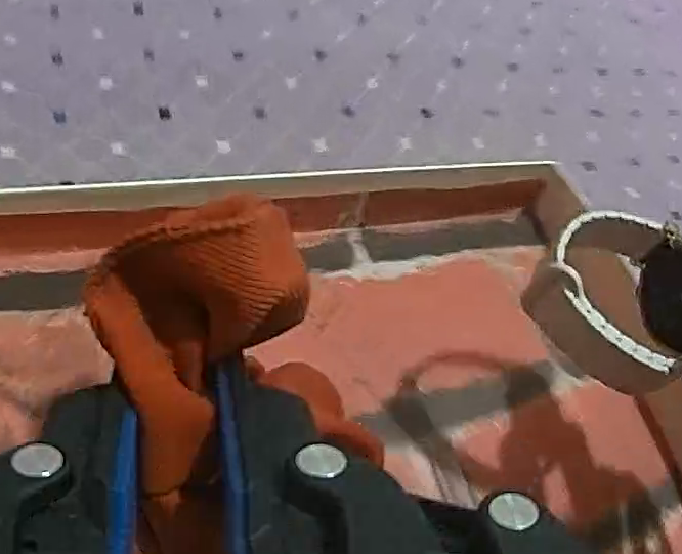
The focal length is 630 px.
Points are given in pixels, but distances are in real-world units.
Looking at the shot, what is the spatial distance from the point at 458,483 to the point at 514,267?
0.12 meters

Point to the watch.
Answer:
(634, 302)

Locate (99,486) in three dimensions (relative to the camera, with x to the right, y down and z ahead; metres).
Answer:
(-0.029, 0.028, 0.074)

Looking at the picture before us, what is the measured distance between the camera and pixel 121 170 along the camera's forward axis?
27.3 cm

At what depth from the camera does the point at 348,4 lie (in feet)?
1.41

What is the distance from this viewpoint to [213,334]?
98mm

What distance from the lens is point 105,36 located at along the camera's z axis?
1.084ft

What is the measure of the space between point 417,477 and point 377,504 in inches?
6.44

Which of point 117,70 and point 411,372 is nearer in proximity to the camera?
point 411,372

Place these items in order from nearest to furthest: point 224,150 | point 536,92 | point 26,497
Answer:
point 26,497 < point 224,150 < point 536,92

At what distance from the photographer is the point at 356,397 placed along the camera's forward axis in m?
0.24

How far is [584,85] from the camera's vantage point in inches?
18.02

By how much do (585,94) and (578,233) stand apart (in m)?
0.30

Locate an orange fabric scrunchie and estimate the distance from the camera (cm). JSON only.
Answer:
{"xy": [204, 292], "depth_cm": 9.5}

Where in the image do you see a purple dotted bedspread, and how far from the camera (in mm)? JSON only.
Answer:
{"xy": [71, 15], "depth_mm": 336}

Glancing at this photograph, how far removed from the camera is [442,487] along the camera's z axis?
8.96 inches

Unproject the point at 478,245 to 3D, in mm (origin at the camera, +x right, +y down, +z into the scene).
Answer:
(70, -14, 313)

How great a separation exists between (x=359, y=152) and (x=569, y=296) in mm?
173

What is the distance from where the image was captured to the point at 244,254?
94 mm

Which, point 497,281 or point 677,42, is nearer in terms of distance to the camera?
point 497,281
